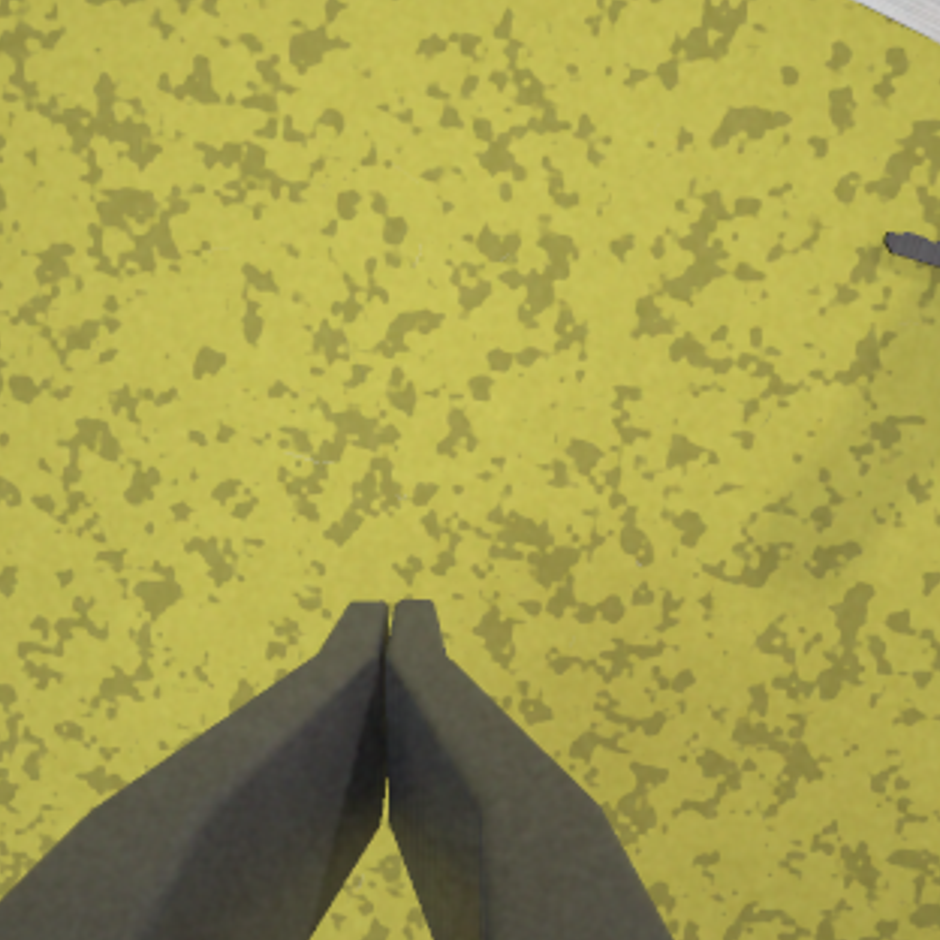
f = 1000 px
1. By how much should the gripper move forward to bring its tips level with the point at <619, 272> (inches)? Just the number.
6.8
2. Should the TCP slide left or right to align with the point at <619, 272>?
right
